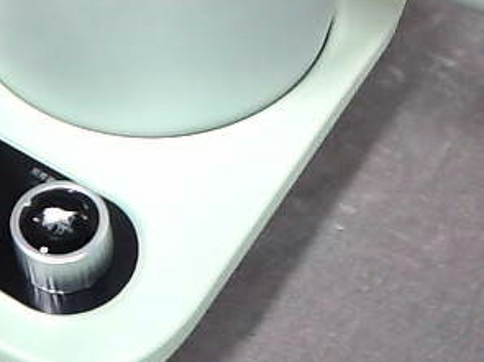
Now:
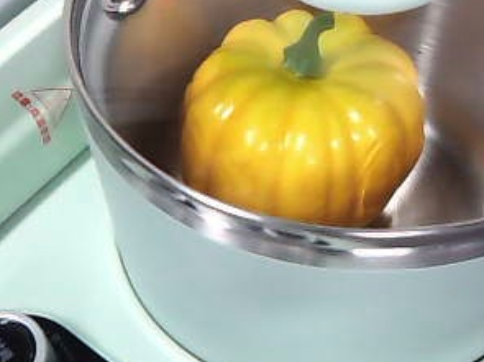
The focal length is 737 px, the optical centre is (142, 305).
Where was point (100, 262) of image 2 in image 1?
out of view
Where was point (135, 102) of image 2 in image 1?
out of view
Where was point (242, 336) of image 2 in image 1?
[81, 70]
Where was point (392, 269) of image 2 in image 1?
out of view
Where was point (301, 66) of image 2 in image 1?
out of view
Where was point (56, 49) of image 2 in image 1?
out of view
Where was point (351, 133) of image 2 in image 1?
out of view
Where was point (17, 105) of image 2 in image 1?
out of view
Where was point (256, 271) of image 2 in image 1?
out of view
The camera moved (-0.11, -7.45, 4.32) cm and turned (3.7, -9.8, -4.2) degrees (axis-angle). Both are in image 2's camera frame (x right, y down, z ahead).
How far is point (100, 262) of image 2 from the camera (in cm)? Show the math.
In image 1: out of view, so can't triangulate
Depth by eye ≈ 27.5 cm
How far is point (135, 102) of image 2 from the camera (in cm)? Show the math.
In image 1: out of view, so can't triangulate
Depth by eye ≈ 23.7 cm
